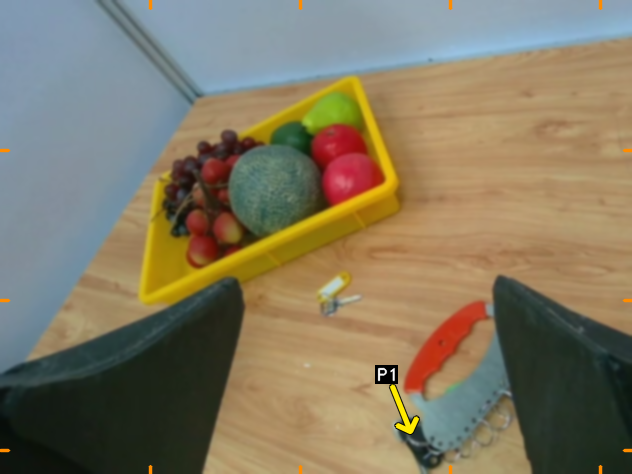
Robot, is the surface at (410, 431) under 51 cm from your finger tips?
Yes
